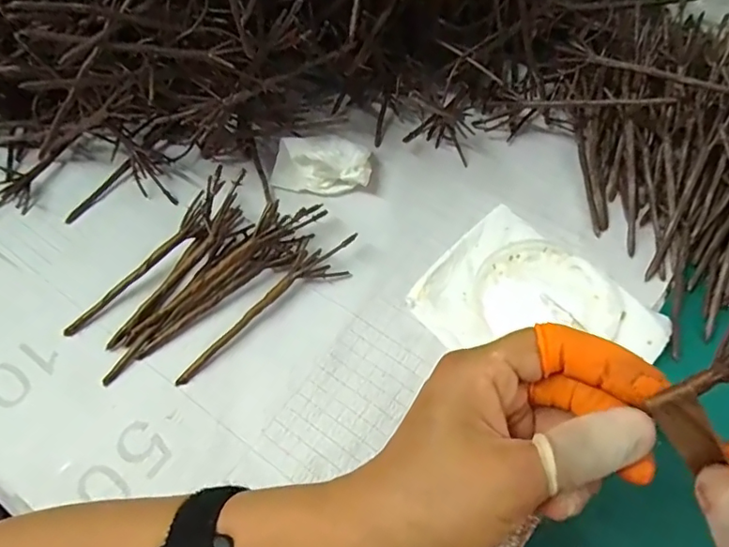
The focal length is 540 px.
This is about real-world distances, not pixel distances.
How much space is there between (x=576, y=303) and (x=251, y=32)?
26.0cm

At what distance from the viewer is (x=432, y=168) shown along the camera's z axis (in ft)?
1.318

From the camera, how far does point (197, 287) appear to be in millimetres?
350

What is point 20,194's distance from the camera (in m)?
0.402

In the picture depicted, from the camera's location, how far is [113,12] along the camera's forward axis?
307mm

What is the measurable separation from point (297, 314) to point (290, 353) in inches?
1.03

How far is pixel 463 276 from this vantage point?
352 millimetres

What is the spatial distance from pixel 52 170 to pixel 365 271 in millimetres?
259

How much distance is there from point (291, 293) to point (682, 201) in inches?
10.46

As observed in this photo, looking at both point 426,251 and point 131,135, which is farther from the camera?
point 131,135

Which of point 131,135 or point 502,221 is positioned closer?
point 502,221

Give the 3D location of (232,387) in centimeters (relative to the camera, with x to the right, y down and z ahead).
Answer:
(-7.9, 6.8, 32.4)

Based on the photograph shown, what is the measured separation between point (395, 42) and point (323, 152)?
10.0 centimetres

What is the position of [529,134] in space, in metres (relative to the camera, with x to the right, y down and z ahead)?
(0.130, -0.109, 0.420)

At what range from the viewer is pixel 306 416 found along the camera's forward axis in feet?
1.034

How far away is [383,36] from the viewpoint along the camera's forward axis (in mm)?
391

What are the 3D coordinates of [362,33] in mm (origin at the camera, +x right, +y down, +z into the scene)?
(-1, -164, 370)

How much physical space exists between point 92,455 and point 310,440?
123mm

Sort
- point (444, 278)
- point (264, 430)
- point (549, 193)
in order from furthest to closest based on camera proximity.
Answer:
point (549, 193) > point (444, 278) > point (264, 430)

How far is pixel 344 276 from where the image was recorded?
0.356 m

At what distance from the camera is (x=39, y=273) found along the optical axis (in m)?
0.397

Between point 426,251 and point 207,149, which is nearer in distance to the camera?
point 426,251

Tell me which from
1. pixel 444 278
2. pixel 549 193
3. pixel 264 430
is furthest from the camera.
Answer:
pixel 549 193
